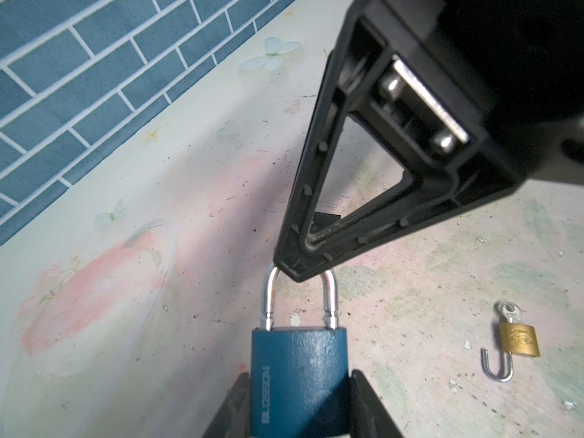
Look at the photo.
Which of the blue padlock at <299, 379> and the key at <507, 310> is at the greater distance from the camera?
the key
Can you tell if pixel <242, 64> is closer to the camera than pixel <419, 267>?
no
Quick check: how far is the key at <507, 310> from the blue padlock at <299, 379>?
20.0 cm
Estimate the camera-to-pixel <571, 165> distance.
5.2 cm
